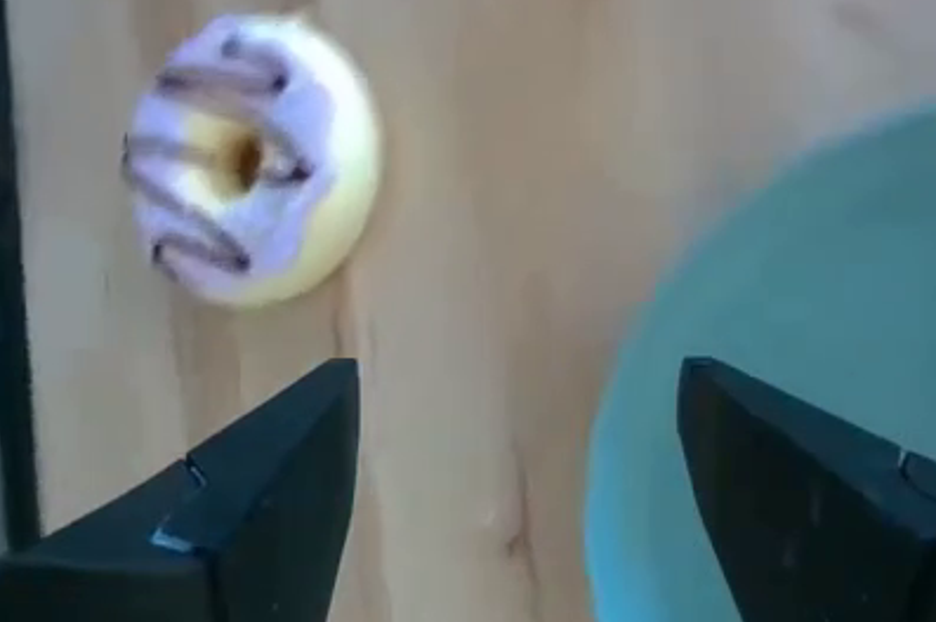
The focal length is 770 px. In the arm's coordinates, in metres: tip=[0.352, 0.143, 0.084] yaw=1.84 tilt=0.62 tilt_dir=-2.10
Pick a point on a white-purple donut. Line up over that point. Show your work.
White-purple donut: at (253, 156)
Spot straight below the gripper: (664, 371)
Offset right in the picture ≈ -0.114 m
Offset up in the picture ≈ 0.061 m
Picture right, in the arm's axes = (cos(yaw), sin(yaw)) = (cos(1.84), sin(1.84)) = (-0.266, 0.964)
Picture up, in the arm's axes = (-sin(yaw), cos(yaw)) = (-0.964, -0.266)
Move = offset right * picture right + offset up * picture up = -0.114 * (-0.266, 0.964) + 0.061 * (-0.964, -0.266) = (-0.028, -0.126) m
New position = tip + move = (0.352, 0.143) + (-0.028, -0.126) = (0.324, 0.017) m
Length of the move = sqrt((-0.028)^2 + (-0.126)^2) = 0.129 m
Lined up already (within 0.02 m)? 0.129 >= 0.02, so no
